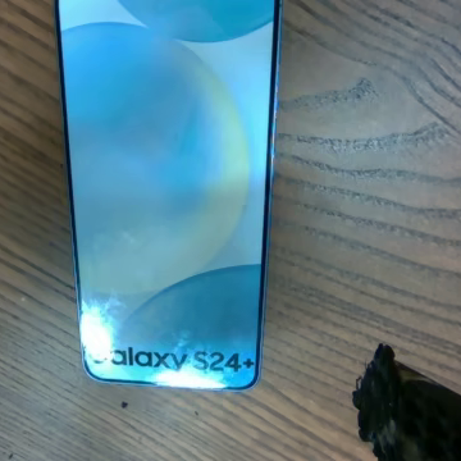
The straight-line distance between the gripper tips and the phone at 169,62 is 4.0 in.
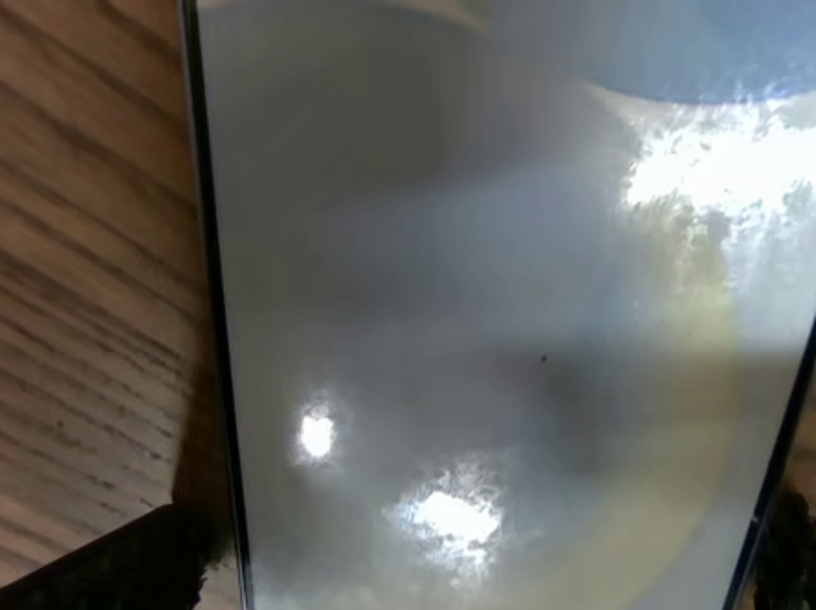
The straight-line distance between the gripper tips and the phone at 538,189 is 2.3 in.
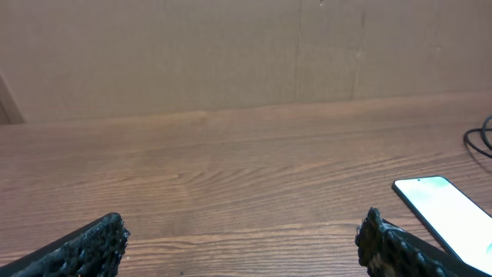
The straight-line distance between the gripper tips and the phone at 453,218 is 12.5 in.
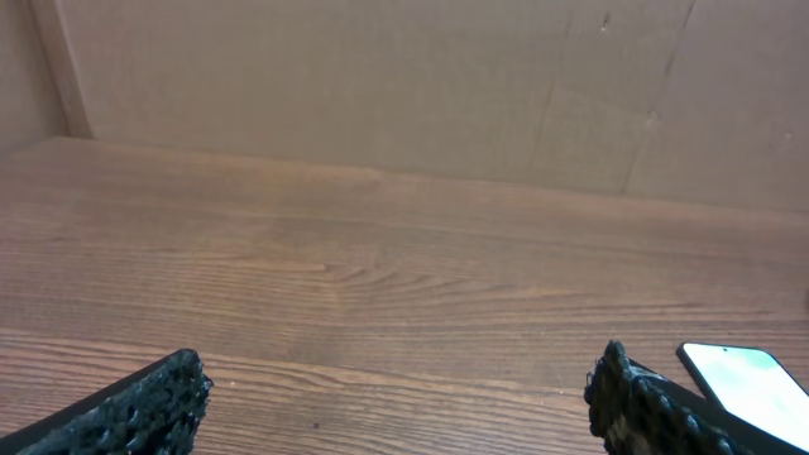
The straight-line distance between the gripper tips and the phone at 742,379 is 13.7 in.
